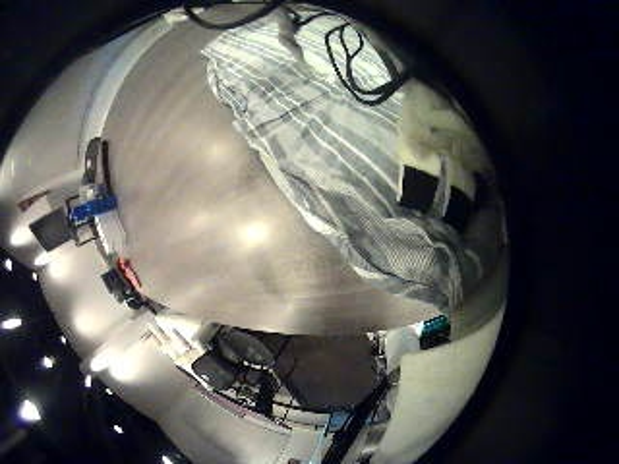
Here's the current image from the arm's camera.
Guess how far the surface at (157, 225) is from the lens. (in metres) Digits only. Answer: 0.366
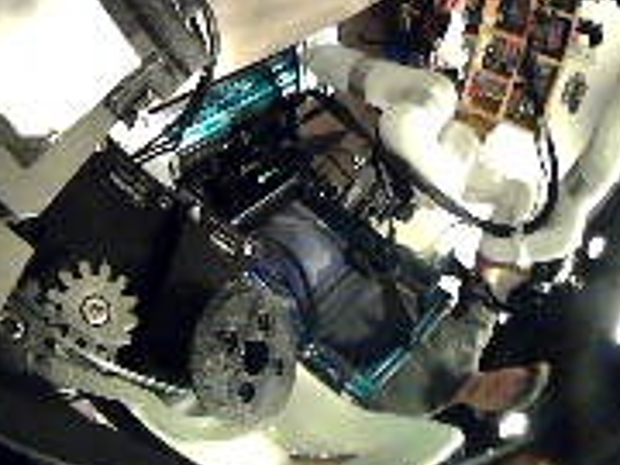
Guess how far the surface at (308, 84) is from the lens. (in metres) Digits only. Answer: 0.544
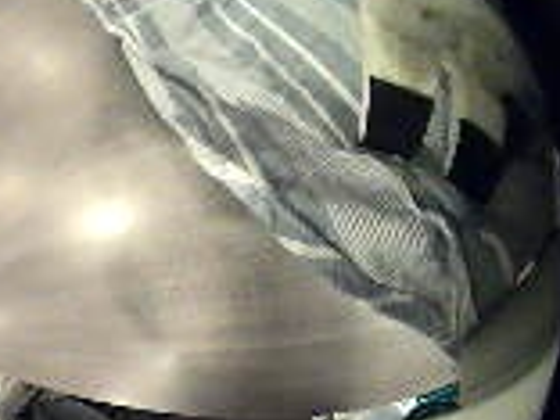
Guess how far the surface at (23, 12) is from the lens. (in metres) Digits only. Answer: 0.142
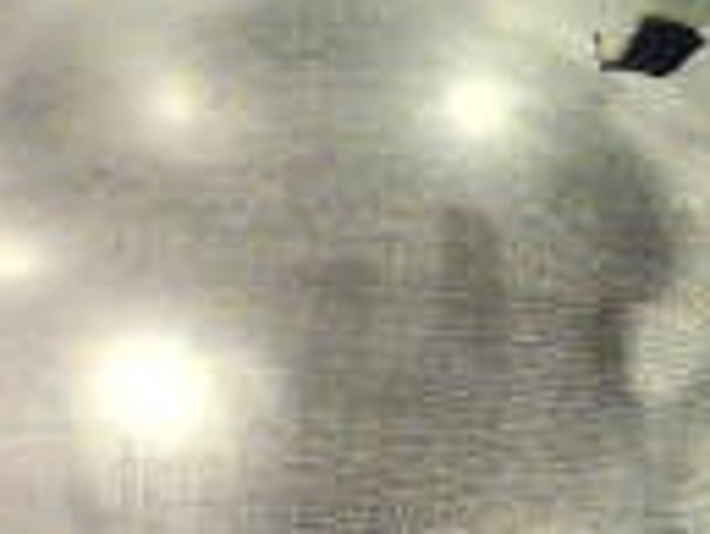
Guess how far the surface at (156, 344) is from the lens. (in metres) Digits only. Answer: 0.131
